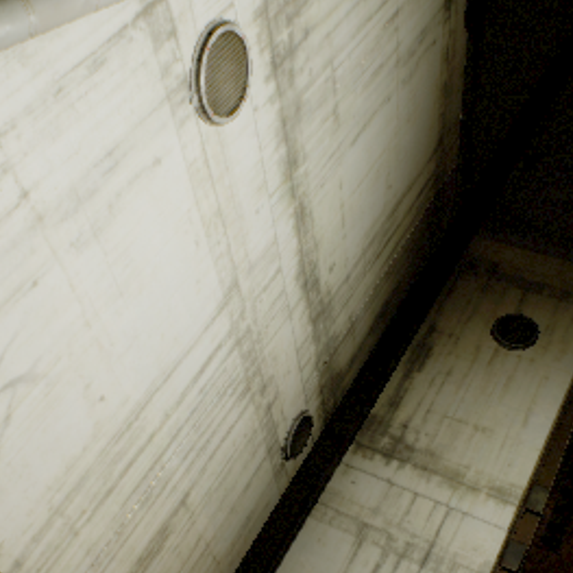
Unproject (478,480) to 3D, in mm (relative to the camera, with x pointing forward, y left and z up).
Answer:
(10639, -3063, -3101)

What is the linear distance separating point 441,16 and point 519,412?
6.16 m

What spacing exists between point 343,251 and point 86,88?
17.7 ft

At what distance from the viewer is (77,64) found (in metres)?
5.15

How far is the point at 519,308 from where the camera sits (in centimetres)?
1314

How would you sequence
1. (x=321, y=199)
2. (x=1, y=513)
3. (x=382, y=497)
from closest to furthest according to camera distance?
(x=1, y=513)
(x=321, y=199)
(x=382, y=497)

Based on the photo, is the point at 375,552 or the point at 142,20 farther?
the point at 375,552

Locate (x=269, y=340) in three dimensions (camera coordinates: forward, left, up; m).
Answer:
(8.80, 0.21, -0.73)

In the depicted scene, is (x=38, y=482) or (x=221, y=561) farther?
(x=221, y=561)

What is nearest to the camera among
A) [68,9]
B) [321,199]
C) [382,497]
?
[68,9]

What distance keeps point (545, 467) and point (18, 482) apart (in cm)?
820

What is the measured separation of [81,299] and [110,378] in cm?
88

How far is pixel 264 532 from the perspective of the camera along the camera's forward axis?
10.3 metres

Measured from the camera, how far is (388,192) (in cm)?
1106

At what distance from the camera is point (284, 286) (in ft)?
28.8

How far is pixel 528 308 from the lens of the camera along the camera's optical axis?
43.0ft

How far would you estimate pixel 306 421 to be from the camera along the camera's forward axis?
10.5 metres

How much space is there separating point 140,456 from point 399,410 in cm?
599

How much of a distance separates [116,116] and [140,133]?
306 mm

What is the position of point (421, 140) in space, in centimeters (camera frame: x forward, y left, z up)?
(1170, -216, 220)

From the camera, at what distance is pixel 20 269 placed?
199 inches

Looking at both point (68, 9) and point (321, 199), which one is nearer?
point (68, 9)

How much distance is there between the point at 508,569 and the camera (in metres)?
9.47
